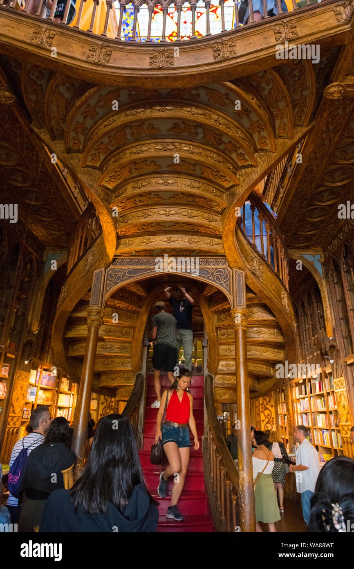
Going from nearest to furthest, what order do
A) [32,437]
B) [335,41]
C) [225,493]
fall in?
[32,437]
[335,41]
[225,493]

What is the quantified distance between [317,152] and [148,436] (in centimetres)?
455

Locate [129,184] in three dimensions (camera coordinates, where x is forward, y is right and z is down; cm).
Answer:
(406, -56, -117)

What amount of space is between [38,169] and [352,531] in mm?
5617

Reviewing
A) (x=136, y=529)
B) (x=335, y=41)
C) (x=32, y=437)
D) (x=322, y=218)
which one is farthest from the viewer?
(x=322, y=218)

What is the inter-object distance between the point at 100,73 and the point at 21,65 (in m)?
0.93

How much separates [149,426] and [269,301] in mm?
2420

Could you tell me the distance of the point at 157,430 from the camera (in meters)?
3.47

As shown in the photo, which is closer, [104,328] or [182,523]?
[182,523]

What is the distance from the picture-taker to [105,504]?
113 cm

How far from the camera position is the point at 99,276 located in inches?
179

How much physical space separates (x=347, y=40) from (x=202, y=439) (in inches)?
174

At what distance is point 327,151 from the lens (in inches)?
187

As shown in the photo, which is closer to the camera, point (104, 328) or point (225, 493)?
point (225, 493)

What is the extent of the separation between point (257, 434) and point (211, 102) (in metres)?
3.49

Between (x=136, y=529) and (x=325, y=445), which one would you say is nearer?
(x=136, y=529)

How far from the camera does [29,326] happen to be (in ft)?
23.0

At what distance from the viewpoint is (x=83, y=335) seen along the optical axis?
499cm

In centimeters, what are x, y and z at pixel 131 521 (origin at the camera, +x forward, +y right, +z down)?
(110, -14, 75)

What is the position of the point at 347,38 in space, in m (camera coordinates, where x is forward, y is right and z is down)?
(2.93, 1.43, -2.07)

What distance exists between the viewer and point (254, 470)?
3.63 meters

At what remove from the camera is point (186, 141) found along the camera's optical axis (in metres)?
3.71

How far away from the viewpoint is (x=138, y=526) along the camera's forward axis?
43.3 inches
